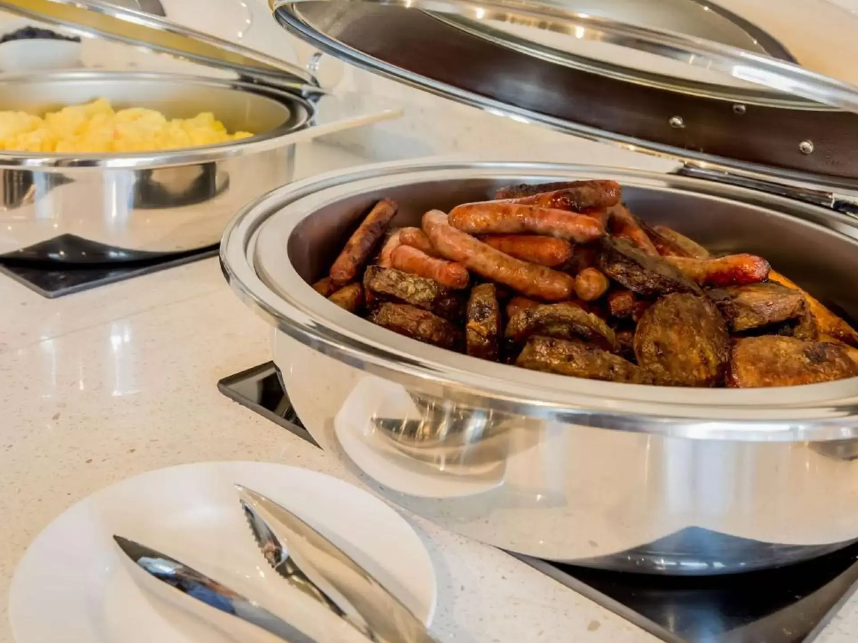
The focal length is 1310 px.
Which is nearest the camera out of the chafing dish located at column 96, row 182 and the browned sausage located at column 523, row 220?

The browned sausage, I think.

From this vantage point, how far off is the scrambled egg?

Around 117.1 centimeters.

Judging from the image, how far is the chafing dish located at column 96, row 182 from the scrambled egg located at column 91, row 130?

15.6 centimeters or so.

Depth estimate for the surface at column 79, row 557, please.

The surface at column 79, row 557 sits about 70.2 centimeters away.

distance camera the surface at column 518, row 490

It's roughly 69.0 centimeters from the lens.

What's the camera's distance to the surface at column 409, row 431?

I'd say 70.2 centimeters.

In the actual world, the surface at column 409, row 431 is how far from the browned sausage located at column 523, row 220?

That's roughly 20.0 centimeters.

